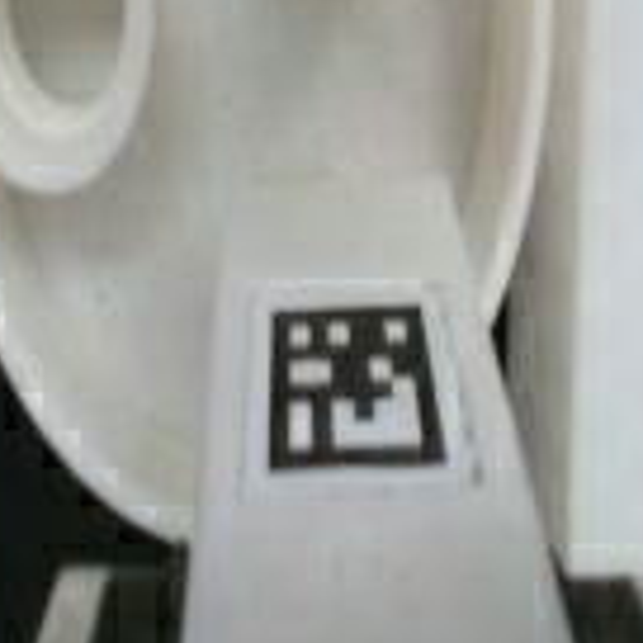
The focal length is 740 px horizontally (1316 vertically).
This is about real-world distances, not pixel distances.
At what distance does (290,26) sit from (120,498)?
0.061 m

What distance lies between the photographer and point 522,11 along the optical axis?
13.8cm

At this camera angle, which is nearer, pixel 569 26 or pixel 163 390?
pixel 569 26

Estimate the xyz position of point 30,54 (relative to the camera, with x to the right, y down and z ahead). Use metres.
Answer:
(-0.054, -0.028, 0.138)

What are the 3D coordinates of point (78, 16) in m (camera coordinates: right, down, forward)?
(-0.046, -0.032, 0.138)

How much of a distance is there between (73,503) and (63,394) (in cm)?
1.9

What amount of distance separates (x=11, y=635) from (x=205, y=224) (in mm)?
64

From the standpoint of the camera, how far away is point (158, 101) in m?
0.143

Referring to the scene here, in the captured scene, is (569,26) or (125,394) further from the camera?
(125,394)

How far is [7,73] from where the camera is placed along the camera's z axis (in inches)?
5.37

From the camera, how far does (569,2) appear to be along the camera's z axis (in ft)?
0.424

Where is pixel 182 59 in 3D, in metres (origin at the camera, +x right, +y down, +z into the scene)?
(-0.027, -0.028, 0.142)

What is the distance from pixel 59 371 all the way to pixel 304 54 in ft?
0.194

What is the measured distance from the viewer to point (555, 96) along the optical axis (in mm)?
134

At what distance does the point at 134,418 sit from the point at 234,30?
0.048m

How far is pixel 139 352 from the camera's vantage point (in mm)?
151

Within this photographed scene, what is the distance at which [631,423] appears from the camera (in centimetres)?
14.0

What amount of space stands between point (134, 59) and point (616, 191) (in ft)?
0.291

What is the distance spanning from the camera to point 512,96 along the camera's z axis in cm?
14.2

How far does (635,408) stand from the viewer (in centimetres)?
13.9
